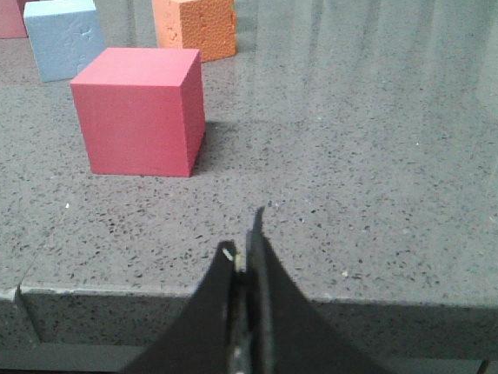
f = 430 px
**Question:** I'm trying to aim at the smoother block located at (66, 36) — tell me the sideways and up/down shift. In centimetres, please. Roughly is fine. Just the number. Positive means left and down.
**Answer:** (+16, -3)

**Question:** I'm trying to aim at the large red cube located at (142, 110) — tell me the sideways and up/down shift. In centimetres, please. Roughly is fine. Just the number. Positive means left and down.
**Answer:** (+6, -1)

**Question:** How far should the end effector advance along its axis to be level with the smoother block located at (66, 36) (centimetres)? Roughly is fine. Just the number.
**Answer:** 30

**Question:** If we only count the gripper's forward direction, how far is the large red cube located at (142, 110) from the fingertips (centimetres)? Roughly is fine. Just the number.
**Answer:** 13

